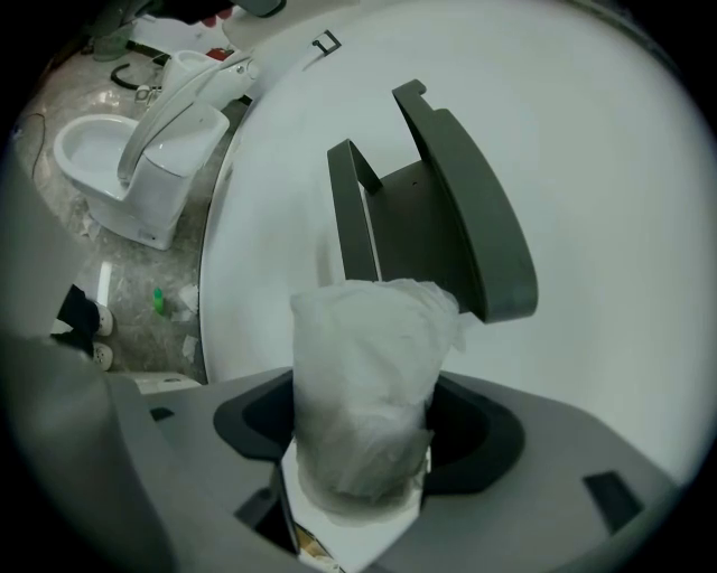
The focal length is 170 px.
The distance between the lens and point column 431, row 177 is 150 millimeters.
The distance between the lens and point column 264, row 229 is 308 millimeters.
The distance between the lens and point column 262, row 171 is 362 millimeters.
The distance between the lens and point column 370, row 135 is 198 millimeters.
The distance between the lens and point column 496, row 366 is 111 millimeters.
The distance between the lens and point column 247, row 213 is 372 millimeters.
